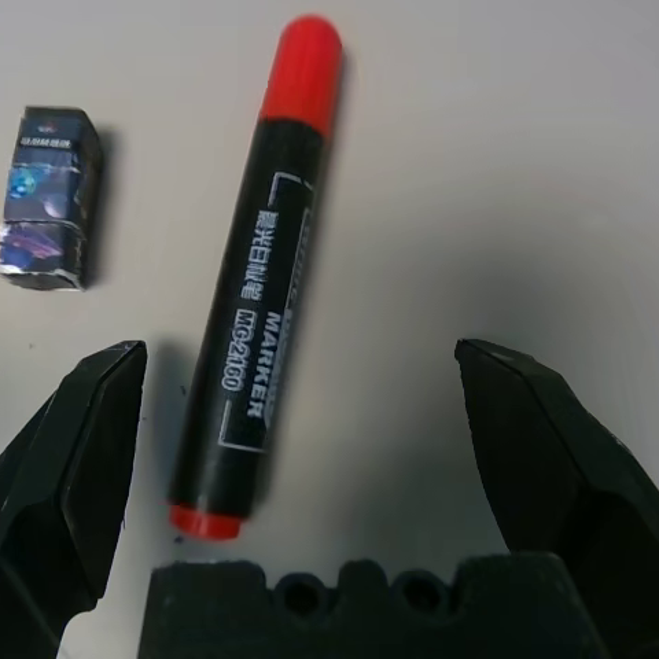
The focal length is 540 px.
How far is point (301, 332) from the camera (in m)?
0.135
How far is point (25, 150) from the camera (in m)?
0.131
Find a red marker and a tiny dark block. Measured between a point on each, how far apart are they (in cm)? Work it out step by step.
Red marker: at (253, 276), depth: about 12.2 cm
Tiny dark block: at (45, 198), depth: about 12.8 cm
Difference across the image: about 5.3 cm
Depth difference = 12.8 - 12.2 = 0.6 cm
Total distance = sqrt(difference across the image^2 + depth difference^2) = sqrt(5.3^2 + 0.6^2) = 5.3 cm
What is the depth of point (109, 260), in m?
0.141
